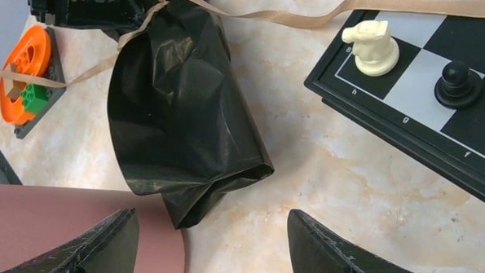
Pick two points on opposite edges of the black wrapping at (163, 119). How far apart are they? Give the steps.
Real span ~ 10.8 cm
Edges: (113, 138), (241, 91)
Span in the image = sqrt((241 - 113)**2 + (138 - 91)**2) = 136 px
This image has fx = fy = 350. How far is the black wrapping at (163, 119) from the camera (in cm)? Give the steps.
Distance = focal length * real span / span in the image = 350 * 10.8 / 136 = 27.8 cm
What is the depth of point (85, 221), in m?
0.25
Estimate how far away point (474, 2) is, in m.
0.19
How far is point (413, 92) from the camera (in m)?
0.20
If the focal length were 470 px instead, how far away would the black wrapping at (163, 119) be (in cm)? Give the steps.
Distance = focal length * real span / span in the image = 470 * 10.8 / 136 = 37.3 cm
